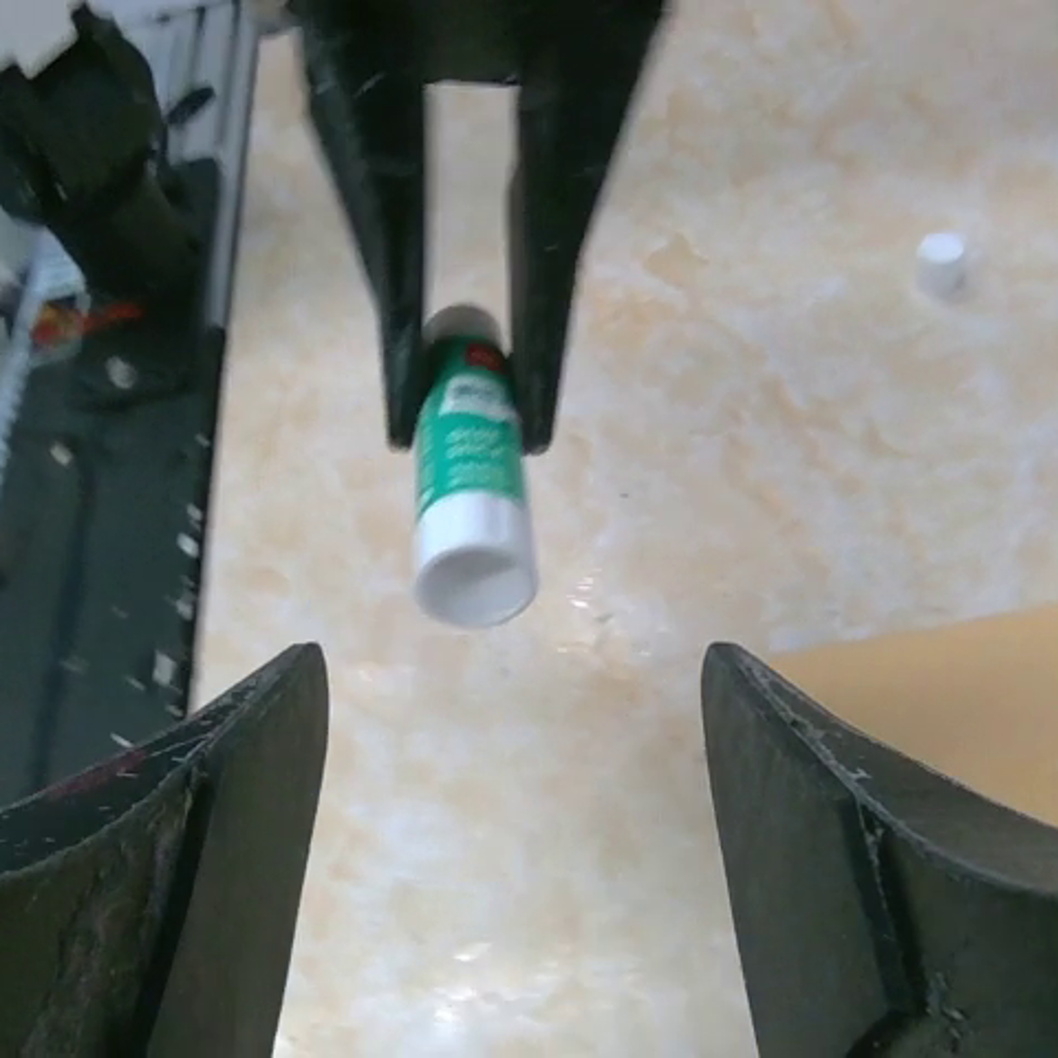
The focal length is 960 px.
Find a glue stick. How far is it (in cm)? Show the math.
Position in the image: (479, 574)
Endpoints: (417, 466), (521, 466)
Apparent span = 521 - 417 = 104 px
Real span ≈ 1.7 cm
Distance = focal length · real span / apparent span = 960 · 1.7 / 104 = 15.7 cm
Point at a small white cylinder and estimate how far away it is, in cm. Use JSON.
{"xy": [940, 252], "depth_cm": 43.1}
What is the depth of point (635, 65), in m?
0.145
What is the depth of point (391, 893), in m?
0.343
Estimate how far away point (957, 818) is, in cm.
8.2
